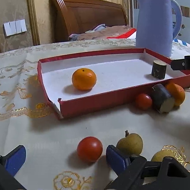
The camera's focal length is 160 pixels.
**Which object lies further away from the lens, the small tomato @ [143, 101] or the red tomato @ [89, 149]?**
The small tomato is more distant.

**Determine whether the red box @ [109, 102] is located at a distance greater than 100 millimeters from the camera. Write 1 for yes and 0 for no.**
1

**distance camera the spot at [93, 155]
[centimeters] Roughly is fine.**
14 centimeters or so.

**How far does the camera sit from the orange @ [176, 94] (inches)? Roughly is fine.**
Its depth is about 9 inches.

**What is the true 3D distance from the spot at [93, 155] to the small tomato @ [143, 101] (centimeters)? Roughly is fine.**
I get 12 centimeters.

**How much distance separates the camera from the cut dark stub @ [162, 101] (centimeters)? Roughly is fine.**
Roughly 22 centimeters from the viewpoint.

